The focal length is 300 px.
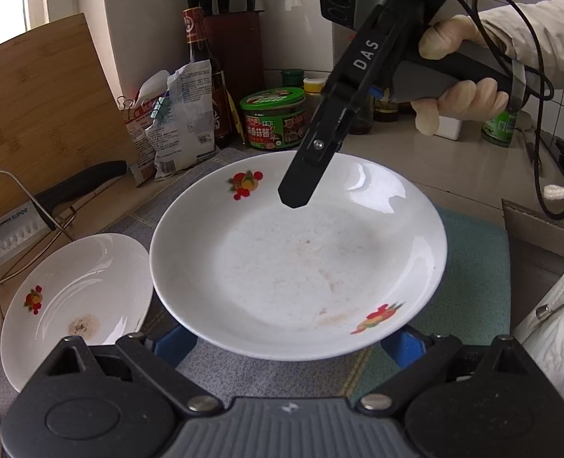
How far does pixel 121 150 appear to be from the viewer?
1.109 ft

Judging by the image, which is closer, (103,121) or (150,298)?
(150,298)

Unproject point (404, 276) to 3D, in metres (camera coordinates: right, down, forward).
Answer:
(0.067, 0.026, 0.151)

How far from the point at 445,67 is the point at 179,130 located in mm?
350

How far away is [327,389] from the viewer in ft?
0.554

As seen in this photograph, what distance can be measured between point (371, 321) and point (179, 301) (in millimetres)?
94

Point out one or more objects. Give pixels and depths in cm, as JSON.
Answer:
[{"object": "green tin", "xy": [275, 115], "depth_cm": 41.2}, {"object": "white plate", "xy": [293, 277], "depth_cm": 17.0}]

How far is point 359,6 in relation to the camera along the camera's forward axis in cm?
16.8

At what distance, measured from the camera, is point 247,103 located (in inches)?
16.80

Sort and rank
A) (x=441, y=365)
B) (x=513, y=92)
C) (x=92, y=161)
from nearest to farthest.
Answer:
(x=441, y=365)
(x=513, y=92)
(x=92, y=161)

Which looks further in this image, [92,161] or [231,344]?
[92,161]

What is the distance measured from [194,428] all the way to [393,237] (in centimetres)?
16.0

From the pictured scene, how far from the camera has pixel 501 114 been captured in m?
0.421

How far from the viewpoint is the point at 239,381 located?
0.585ft

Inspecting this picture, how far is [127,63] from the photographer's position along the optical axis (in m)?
0.377

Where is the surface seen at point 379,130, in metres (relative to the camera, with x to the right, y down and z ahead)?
(0.175, -0.180, 0.499)

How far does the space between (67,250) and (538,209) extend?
596 millimetres

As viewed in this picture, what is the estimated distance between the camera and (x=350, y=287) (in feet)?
0.533
